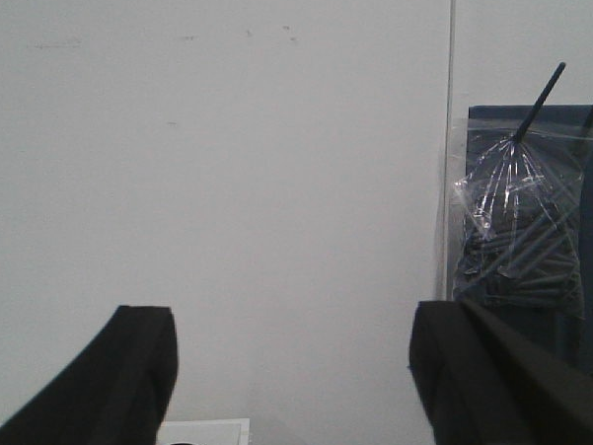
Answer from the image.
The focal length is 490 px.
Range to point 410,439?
Maybe 79.6 cm.
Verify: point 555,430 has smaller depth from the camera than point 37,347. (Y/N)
Y
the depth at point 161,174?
The depth is 72.8 cm.
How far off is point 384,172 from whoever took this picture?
Close to 74.0 cm.
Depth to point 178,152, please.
I'd say 72.5 cm.
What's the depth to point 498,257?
66.7 cm from the camera.
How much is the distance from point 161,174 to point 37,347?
That's roughly 32.4 cm.
